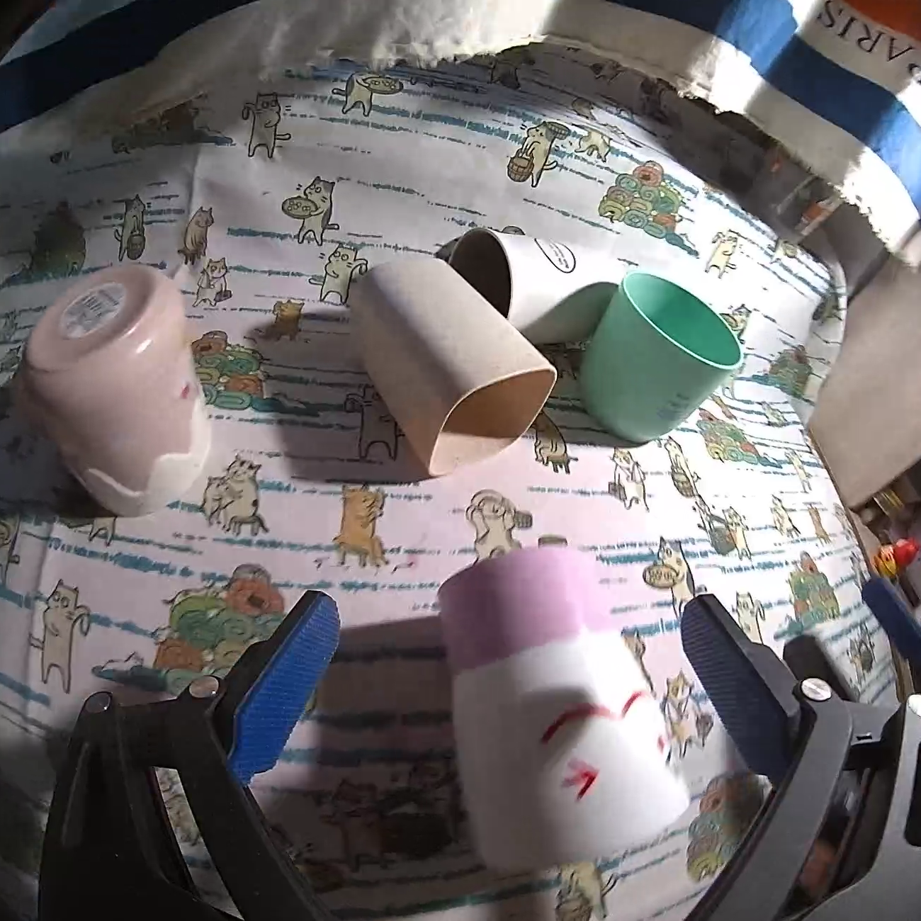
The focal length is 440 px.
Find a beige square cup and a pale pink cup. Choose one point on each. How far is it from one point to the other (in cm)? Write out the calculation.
Beige square cup: pixel (464, 385), depth ≈ 17.5 cm
Pale pink cup: pixel (566, 775), depth ≈ 10.0 cm
Difference across the image ≈ 12.6 cm
Depth difference = 17.5 − 10.0 = 7.5 cm
Distance = √(difference across the image² + depth difference²) = √(12.6² + 7.5²) = 14.7 cm
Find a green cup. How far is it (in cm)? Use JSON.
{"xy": [660, 350], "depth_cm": 22.1}
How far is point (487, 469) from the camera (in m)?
0.239
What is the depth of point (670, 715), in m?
0.191
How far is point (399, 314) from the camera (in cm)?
19.2
